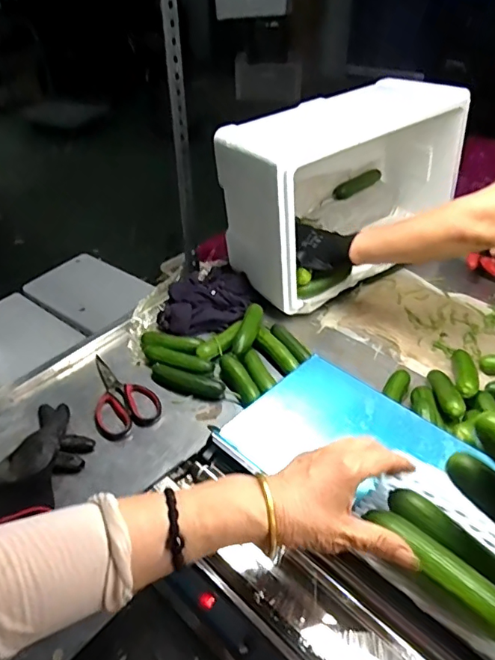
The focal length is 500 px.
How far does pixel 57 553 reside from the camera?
31.4 cm

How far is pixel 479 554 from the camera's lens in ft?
1.277

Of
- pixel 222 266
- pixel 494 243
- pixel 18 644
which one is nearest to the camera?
pixel 18 644

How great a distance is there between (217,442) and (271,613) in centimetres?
16.7

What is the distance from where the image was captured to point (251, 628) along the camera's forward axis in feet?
1.391

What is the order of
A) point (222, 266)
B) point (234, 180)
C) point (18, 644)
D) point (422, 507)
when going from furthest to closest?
point (222, 266), point (234, 180), point (422, 507), point (18, 644)

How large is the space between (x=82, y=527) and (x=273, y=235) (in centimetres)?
60.4

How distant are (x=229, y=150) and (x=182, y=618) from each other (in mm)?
677

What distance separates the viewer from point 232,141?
0.855 metres

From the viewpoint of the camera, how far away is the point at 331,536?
37.0cm

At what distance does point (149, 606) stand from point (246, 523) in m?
0.171

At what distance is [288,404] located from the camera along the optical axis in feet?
1.840

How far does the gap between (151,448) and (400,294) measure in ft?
1.846

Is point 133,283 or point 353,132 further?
point 133,283

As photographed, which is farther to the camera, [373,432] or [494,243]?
[494,243]

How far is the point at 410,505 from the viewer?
423 millimetres

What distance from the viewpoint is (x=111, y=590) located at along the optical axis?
1.064 feet

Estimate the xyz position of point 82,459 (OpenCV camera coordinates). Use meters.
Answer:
(-0.237, 0.185, 0.719)

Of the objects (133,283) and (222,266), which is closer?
(222,266)

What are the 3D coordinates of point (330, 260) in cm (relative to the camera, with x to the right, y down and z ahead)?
(15.0, -12.6, 91.1)

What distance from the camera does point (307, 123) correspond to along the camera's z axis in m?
0.937

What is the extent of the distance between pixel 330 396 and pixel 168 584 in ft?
0.835

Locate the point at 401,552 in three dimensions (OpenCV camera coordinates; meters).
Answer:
(0.114, 0.165, 0.372)
